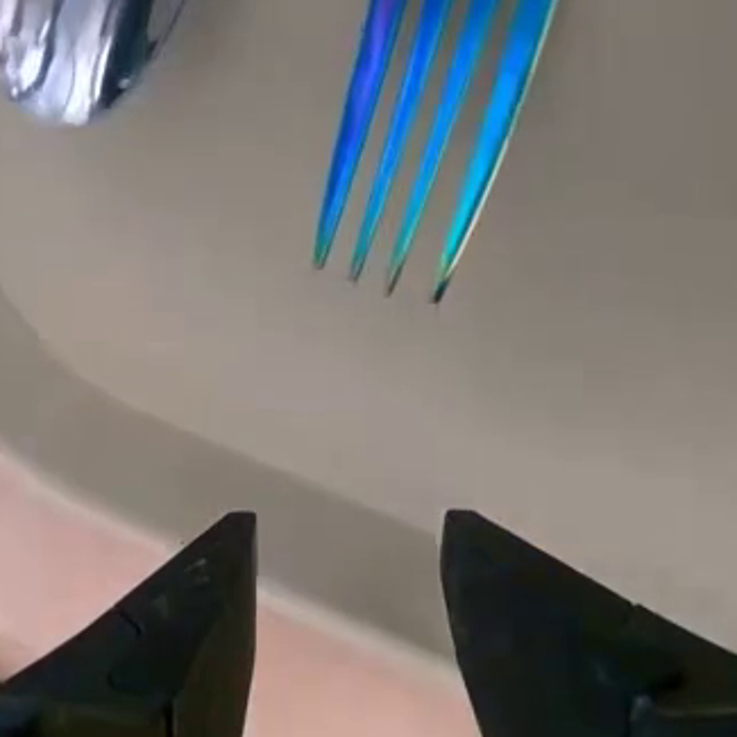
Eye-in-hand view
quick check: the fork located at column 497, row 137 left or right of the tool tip right
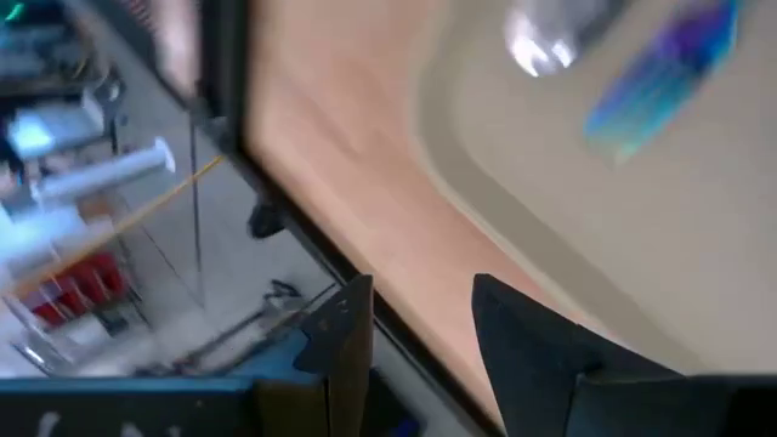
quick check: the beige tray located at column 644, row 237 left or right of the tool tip right
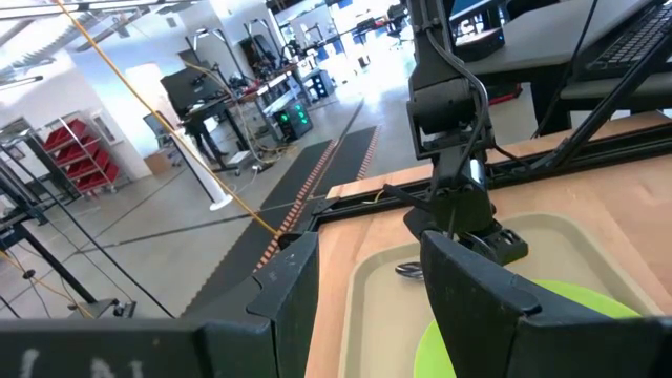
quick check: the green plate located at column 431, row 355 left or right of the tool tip right
